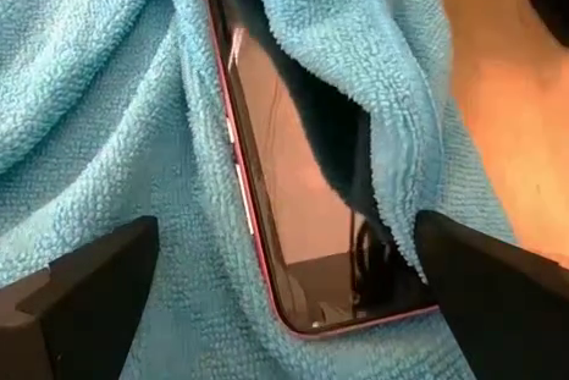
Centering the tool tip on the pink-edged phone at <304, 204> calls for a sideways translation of 0.004 m right.
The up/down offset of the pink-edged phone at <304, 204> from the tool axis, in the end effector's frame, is 0.007 m up.
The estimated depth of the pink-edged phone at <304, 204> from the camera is 0.110 m.
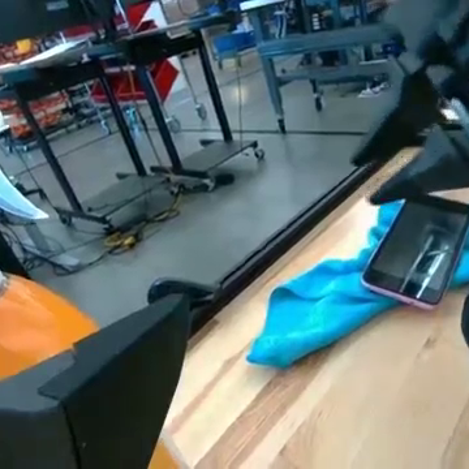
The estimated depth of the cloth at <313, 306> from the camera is 0.404 m.
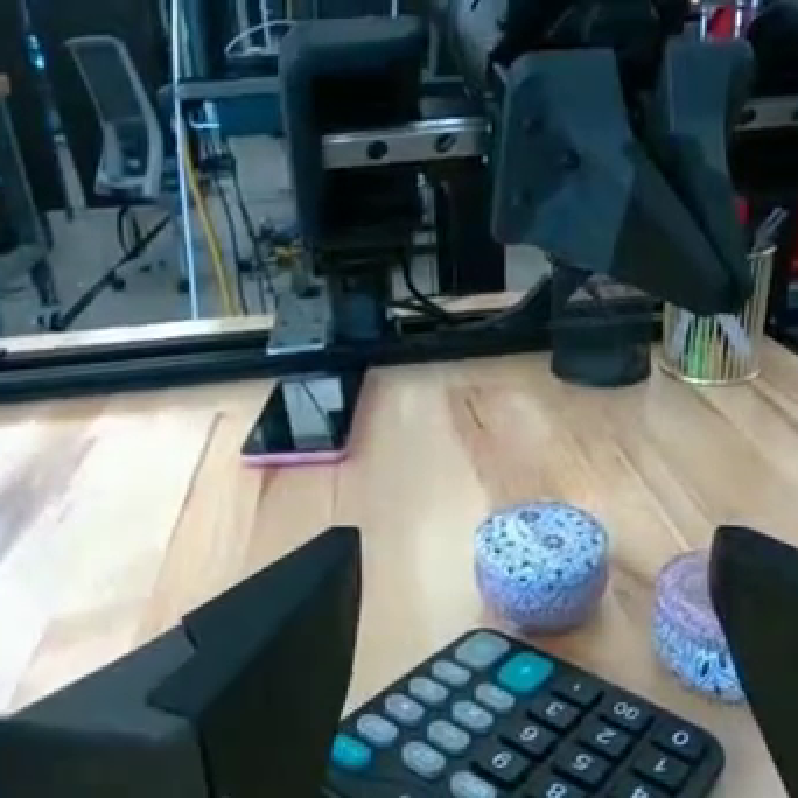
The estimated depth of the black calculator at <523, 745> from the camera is 0.269 m.
